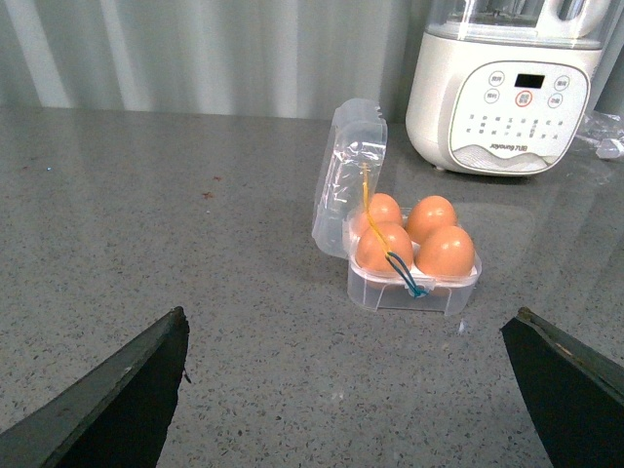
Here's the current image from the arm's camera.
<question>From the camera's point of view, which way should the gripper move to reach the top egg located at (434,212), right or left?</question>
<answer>right</answer>
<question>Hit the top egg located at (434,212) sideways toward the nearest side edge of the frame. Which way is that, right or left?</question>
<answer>right</answer>
